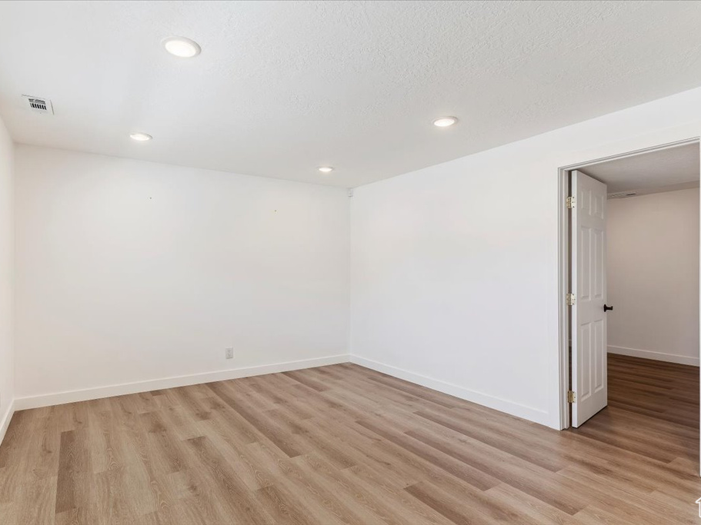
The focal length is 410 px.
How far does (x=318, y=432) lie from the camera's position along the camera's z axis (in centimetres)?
326

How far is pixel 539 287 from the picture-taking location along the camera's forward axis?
3536mm

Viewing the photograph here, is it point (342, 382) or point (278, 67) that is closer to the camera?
point (278, 67)

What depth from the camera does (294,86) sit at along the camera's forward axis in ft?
8.44

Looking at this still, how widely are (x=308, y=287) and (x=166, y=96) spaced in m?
3.18

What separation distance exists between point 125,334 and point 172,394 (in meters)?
0.80

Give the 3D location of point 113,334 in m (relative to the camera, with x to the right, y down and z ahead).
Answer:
(-2.46, 0.75, 4.11)

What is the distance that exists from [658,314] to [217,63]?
668 cm

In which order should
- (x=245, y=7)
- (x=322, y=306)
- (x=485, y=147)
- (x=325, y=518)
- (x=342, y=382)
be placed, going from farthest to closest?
(x=322, y=306) → (x=342, y=382) → (x=485, y=147) → (x=325, y=518) → (x=245, y=7)

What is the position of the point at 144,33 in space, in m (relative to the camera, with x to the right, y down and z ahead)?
(-1.02, -1.14, 1.97)

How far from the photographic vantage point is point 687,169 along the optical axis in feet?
12.8

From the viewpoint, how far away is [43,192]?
12.5 ft

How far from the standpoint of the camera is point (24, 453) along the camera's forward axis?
2774 millimetres

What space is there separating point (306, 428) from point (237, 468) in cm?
79

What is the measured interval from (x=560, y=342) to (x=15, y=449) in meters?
4.23

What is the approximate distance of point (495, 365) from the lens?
12.7 feet

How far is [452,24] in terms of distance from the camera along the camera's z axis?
1960mm

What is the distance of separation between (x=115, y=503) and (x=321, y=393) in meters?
2.28

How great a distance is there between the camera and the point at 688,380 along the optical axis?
4895mm

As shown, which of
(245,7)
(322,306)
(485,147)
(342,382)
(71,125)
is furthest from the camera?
(322,306)

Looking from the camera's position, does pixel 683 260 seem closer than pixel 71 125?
No

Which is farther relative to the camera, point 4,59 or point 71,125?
point 71,125

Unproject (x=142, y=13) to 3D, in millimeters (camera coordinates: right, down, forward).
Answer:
(-947, -1135, 1813)
